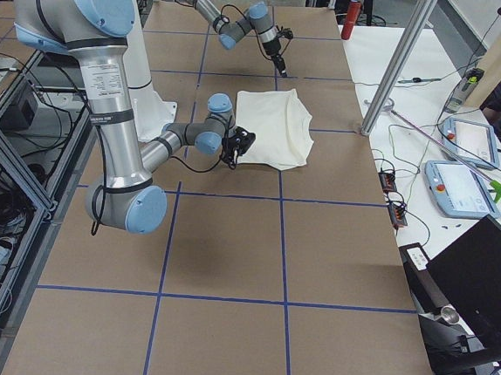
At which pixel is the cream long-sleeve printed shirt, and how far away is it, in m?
(280, 122), 1.474 m
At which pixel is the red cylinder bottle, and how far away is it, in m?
(353, 14), 1.989 m
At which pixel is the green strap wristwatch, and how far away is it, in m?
(414, 79), 1.870 m
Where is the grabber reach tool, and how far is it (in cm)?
(390, 104), 172.9 cm
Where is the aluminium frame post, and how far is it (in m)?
(421, 15), 1.013 m
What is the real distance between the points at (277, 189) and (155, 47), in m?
1.192
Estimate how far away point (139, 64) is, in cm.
120.2
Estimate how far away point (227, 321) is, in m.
0.979
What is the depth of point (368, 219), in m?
1.188
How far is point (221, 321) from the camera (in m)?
0.977
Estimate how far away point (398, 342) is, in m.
0.944
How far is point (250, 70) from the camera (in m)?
1.730
